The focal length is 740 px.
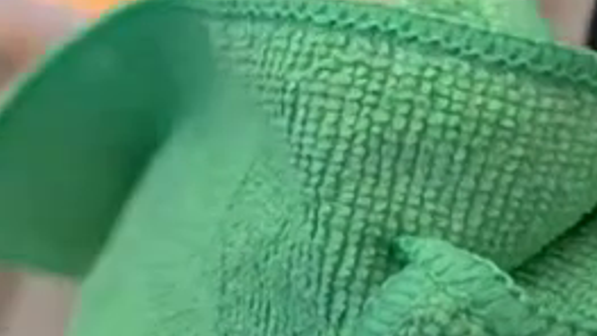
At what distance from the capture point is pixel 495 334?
3.58 inches

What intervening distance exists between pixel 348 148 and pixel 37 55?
0.373 meters

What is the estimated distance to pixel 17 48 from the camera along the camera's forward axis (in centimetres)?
44.0

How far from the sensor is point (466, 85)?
0.343ft

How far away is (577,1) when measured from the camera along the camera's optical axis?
1.911ft

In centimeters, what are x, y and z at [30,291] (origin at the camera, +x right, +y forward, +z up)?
(-15.5, 41.7, -7.2)

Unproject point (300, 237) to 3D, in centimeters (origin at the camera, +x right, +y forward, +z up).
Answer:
(0.0, 11.0, -1.1)

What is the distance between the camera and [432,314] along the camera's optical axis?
8.9cm

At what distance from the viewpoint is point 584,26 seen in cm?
58.0

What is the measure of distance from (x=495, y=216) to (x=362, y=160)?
0.021 m

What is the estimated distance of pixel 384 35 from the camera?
0.350 feet

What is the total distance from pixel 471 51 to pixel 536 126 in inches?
0.56

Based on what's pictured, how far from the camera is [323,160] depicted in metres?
0.109

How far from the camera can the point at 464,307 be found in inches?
3.55

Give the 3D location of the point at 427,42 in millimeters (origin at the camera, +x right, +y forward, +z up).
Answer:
(18, 106, 17)
